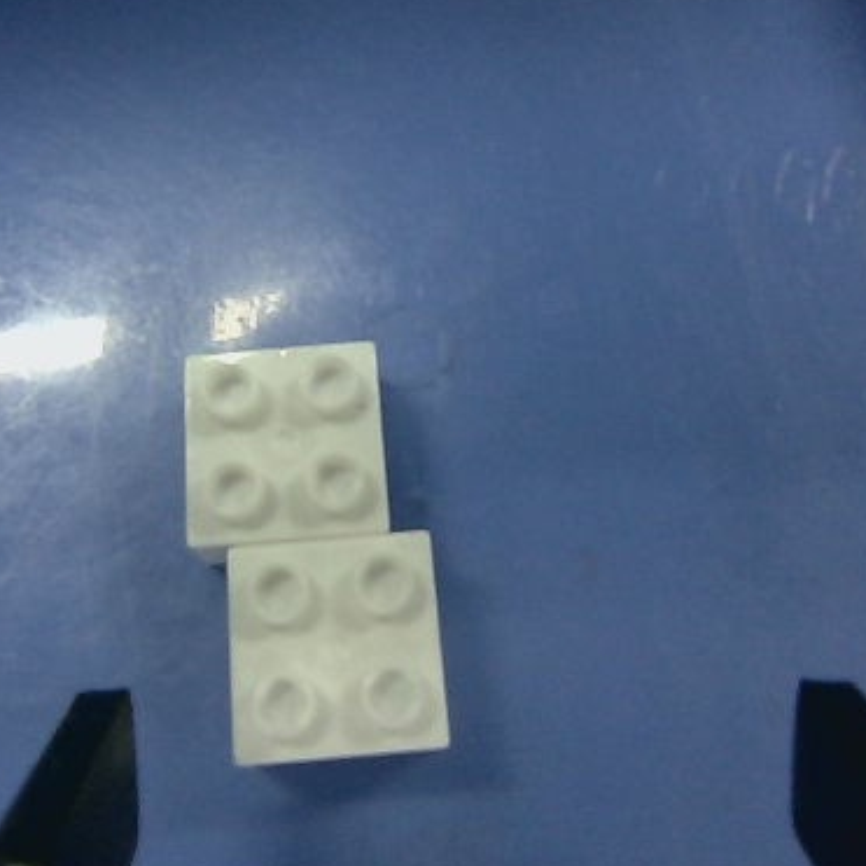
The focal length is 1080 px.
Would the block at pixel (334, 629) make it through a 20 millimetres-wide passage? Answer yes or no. No.
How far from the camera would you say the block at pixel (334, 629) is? Looks like 16.3 centimetres.
